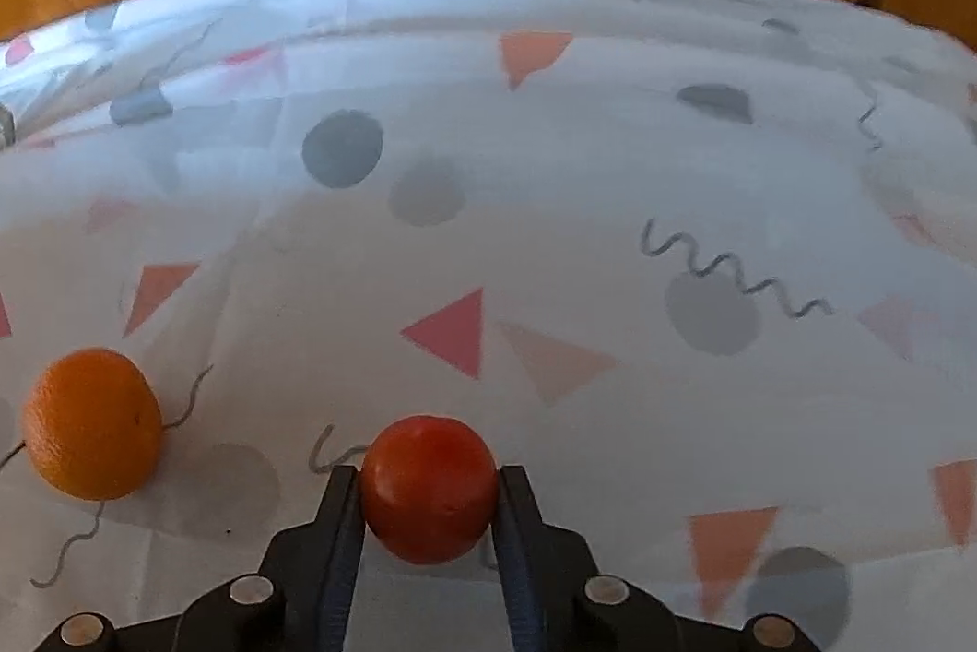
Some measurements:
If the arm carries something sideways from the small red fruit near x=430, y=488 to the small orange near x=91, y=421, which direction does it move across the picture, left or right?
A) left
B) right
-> A)
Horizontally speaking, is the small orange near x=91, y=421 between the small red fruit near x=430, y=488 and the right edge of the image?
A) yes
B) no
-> B)
